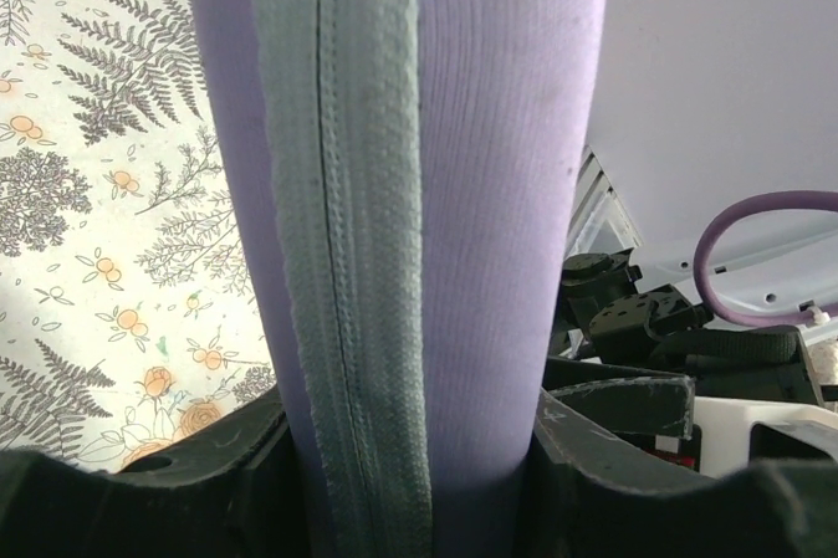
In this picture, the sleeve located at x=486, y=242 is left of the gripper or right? right
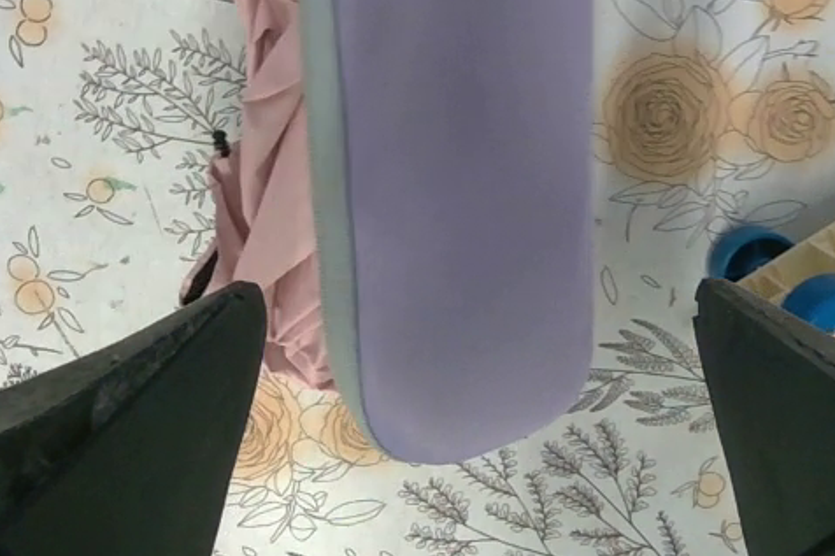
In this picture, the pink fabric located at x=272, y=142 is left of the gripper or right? left
